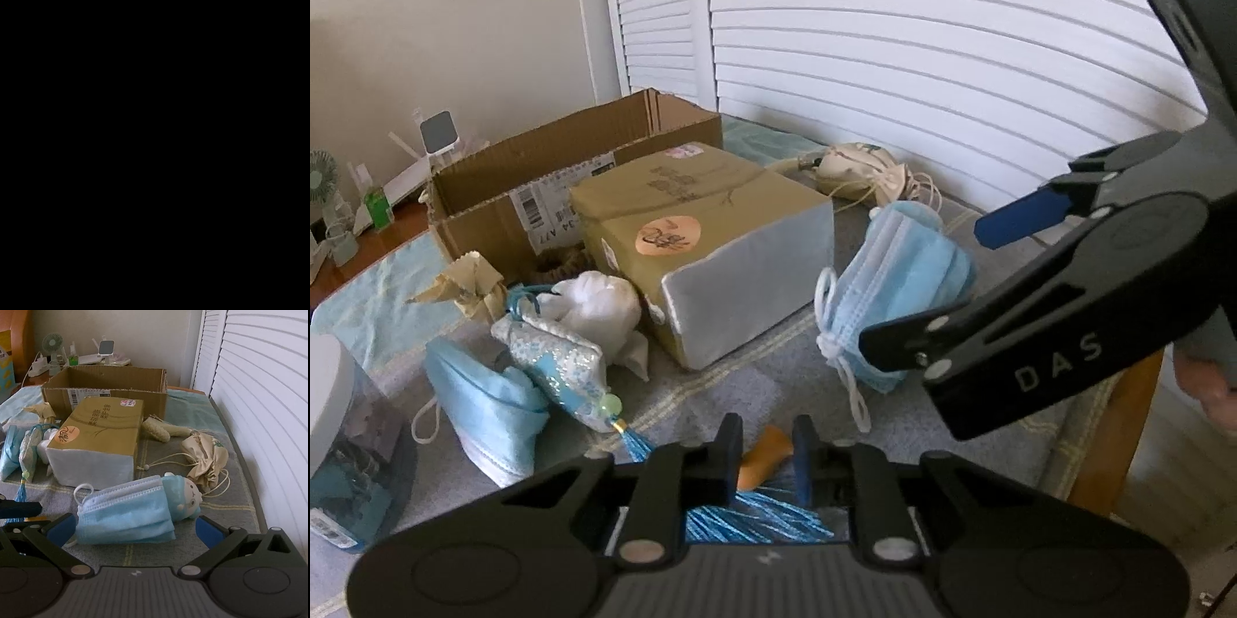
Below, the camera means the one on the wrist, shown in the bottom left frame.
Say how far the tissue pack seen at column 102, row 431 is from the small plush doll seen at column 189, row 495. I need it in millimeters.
113 mm
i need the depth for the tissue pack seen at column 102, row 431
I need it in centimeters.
19.8 cm
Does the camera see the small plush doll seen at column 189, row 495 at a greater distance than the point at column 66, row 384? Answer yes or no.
no
